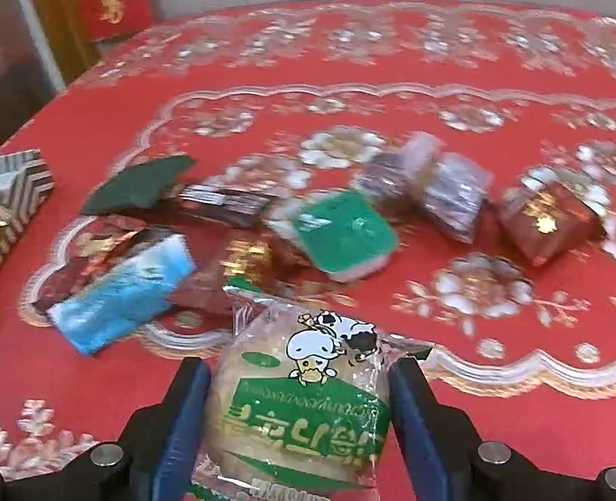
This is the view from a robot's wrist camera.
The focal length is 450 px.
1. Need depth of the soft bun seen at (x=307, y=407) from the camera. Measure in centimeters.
10.1 centimeters
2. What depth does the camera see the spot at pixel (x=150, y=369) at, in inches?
8.2 inches
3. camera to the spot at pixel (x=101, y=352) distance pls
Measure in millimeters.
217 millimeters
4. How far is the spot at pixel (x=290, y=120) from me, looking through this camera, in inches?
13.8 inches
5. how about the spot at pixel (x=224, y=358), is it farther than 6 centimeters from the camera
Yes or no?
Yes
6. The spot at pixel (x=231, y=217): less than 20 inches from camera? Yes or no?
Yes
